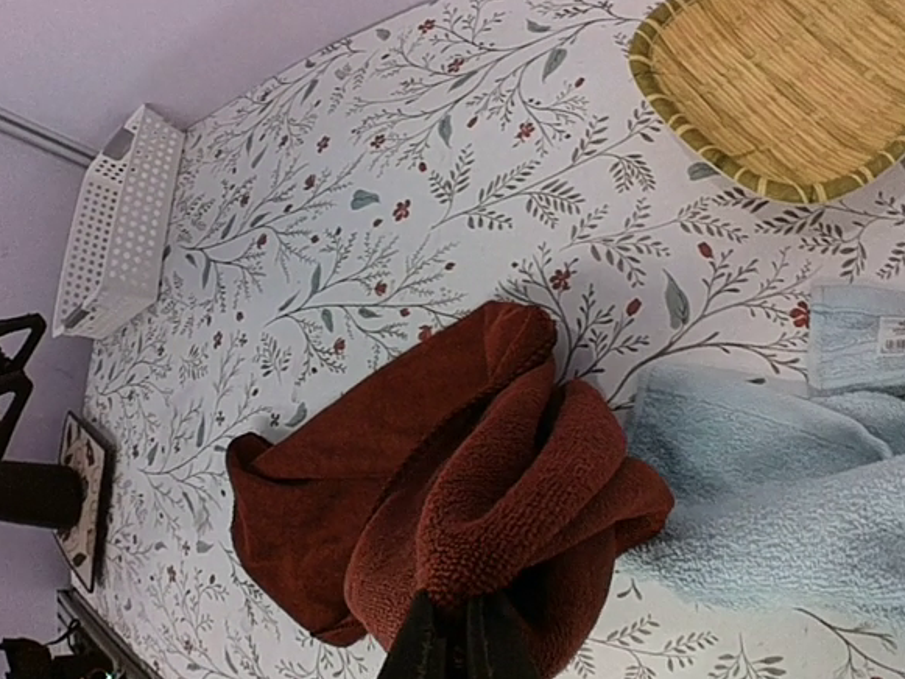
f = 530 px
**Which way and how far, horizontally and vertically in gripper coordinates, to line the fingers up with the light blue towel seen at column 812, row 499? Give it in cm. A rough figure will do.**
14 right, then 4 down

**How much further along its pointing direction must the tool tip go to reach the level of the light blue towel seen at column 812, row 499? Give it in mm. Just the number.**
57

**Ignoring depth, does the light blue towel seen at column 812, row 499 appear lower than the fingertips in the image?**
no

